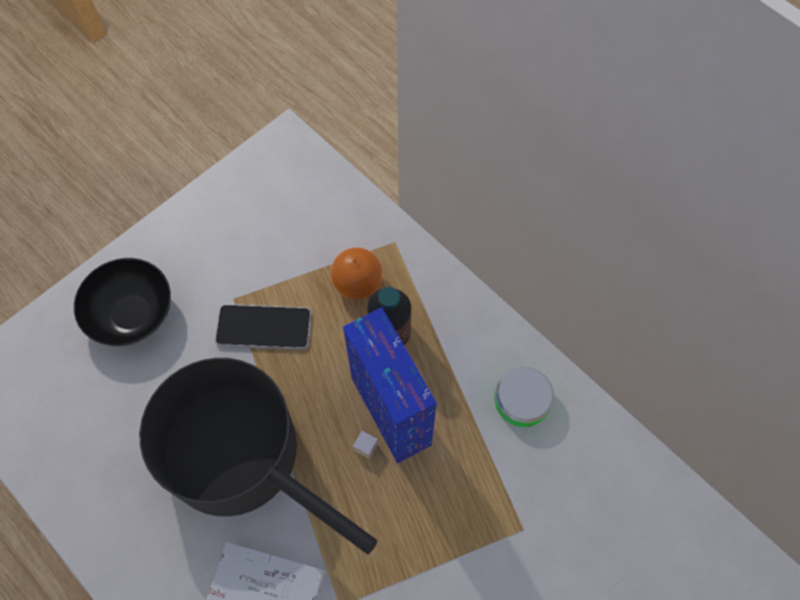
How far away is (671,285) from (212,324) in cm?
77.7

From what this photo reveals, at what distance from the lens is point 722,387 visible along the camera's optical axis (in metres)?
1.557

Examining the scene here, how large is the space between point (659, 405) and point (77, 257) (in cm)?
147.6

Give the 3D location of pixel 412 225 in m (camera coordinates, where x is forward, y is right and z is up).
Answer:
(1.385, 0.021, 0.122)

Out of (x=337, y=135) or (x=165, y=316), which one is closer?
(x=165, y=316)

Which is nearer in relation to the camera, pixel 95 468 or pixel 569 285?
pixel 95 468

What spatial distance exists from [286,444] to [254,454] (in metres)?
0.125

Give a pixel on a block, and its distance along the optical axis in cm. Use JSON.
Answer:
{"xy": [365, 444], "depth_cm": 120.7}

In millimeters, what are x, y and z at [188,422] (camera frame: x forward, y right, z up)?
(1244, -312, -180)

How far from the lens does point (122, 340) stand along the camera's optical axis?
4.225 ft

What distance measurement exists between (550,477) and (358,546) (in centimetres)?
32.3

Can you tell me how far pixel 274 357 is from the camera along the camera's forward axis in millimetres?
1290

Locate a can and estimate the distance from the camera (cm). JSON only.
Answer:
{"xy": [524, 397], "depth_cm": 122.7}

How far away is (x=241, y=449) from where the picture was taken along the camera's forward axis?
1227mm

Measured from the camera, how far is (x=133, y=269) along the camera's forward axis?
1.324 metres

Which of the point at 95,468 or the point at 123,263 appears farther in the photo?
the point at 123,263

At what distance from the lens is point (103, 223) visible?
2.222 metres

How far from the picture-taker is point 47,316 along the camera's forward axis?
4.332 feet

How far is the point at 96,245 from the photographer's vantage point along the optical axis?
219.5 cm
